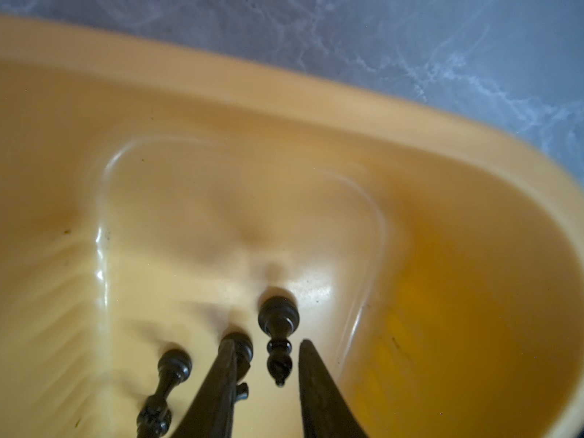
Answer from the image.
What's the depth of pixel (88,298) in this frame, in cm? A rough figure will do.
11

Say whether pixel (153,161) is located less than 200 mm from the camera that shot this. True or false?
True.

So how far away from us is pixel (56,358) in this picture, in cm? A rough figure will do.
10

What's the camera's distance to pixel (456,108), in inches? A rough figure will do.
4

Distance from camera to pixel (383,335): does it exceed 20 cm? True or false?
False.

